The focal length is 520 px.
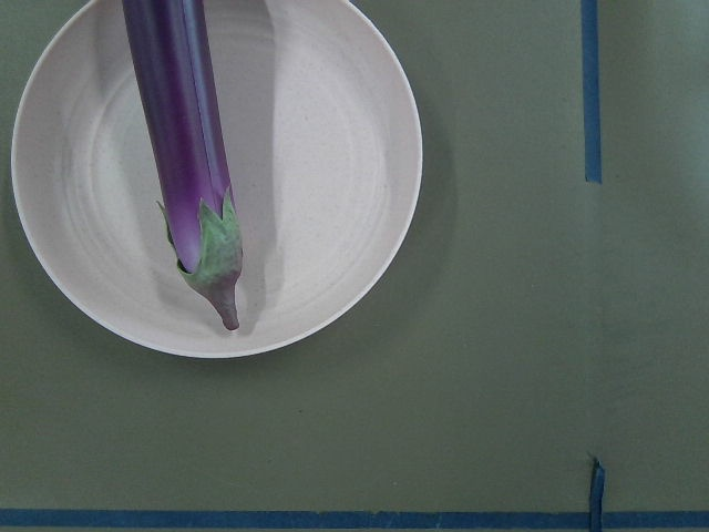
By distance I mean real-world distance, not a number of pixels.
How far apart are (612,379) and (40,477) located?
13.42 inches

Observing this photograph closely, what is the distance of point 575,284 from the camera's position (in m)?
0.314

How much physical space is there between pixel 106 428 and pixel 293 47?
0.252m

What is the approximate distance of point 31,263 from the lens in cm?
30.5

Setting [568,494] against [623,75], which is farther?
[623,75]

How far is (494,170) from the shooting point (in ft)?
1.042

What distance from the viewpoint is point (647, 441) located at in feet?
1.011

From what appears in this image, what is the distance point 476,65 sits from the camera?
1.058 ft

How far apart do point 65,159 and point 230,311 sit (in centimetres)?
13.5

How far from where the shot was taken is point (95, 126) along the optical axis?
307 mm

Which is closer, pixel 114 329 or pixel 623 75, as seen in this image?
pixel 114 329

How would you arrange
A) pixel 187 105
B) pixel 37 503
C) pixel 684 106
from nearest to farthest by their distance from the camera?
pixel 187 105, pixel 37 503, pixel 684 106

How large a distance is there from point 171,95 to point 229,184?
0.173ft

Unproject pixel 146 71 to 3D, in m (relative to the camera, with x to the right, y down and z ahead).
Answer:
(-0.107, -0.101, 0.264)

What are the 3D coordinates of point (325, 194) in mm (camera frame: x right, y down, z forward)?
(-18, -45, 310)

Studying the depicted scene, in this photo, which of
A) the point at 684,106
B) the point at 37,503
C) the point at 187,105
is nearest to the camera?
the point at 187,105

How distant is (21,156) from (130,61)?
0.083 m

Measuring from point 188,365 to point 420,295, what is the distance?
14.3 centimetres

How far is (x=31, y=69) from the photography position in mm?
315

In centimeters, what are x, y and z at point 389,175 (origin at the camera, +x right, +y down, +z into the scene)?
(2.0, -5.5, 30.5)

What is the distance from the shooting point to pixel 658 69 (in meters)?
0.326

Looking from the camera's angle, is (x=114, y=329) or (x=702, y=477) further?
(x=702, y=477)

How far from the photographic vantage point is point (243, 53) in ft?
1.035
